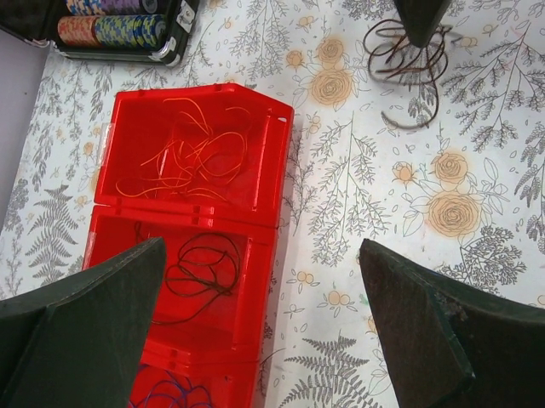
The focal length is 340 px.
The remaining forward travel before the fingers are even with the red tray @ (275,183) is 13.6 cm.
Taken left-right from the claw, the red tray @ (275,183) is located 1.0 cm right.
